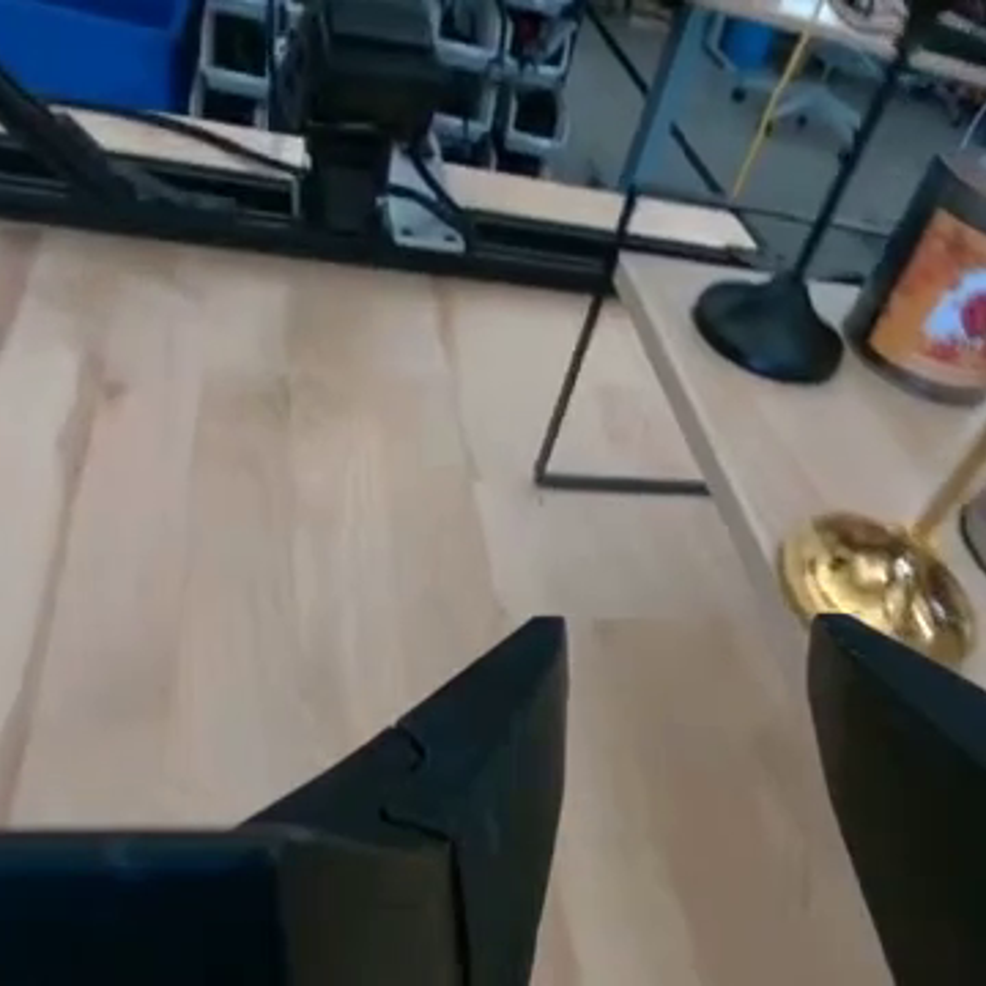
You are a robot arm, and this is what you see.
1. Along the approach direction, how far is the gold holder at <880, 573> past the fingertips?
Approximately 6.0 inches.
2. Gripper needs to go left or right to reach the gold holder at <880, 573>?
My answer: right.
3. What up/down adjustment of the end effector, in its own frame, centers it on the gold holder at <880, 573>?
It's 2.4 inches down.
